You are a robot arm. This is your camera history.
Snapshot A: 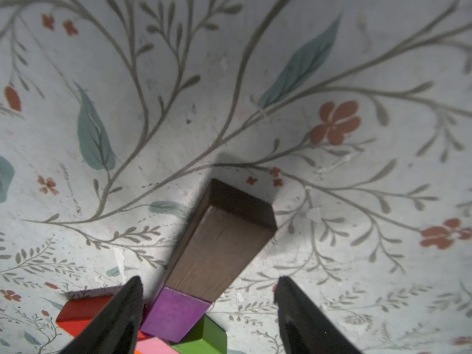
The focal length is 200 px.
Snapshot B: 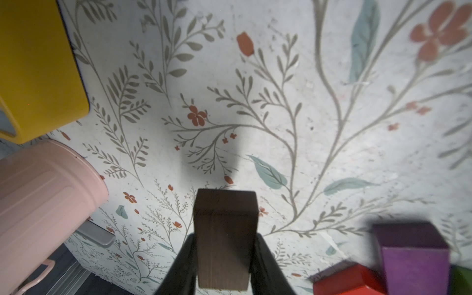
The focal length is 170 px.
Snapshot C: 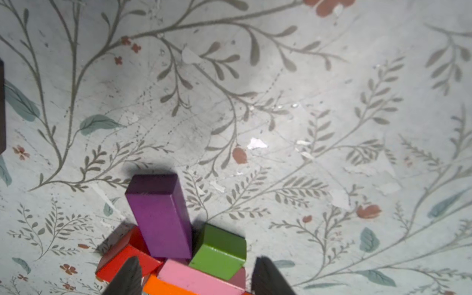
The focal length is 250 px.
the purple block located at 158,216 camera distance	0.15 m
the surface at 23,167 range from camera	0.15 m
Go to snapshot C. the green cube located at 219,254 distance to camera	0.17 m
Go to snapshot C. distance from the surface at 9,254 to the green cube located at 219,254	0.21 m
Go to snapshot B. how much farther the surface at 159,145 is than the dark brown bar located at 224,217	0.05 m
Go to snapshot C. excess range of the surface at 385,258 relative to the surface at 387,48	0.08 m
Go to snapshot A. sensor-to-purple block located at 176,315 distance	0.12 m
